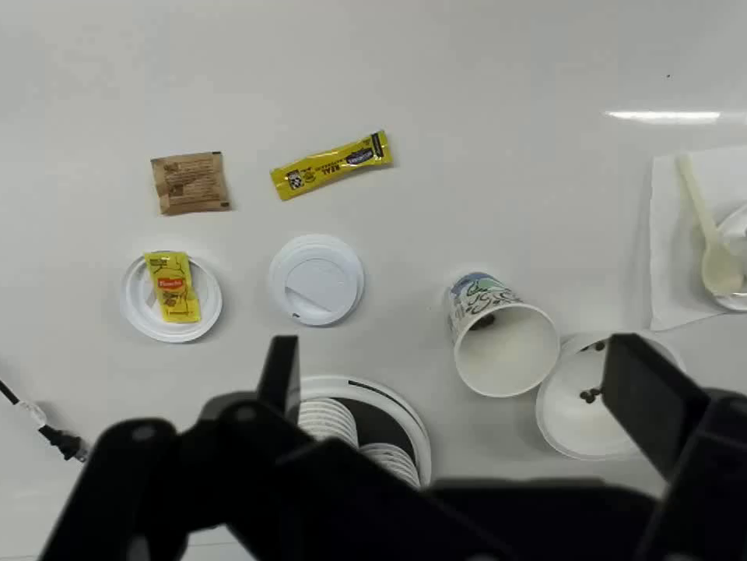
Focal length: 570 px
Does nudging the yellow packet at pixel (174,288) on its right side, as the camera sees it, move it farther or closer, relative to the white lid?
farther
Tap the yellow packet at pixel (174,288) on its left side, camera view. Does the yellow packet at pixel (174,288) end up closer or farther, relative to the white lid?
closer
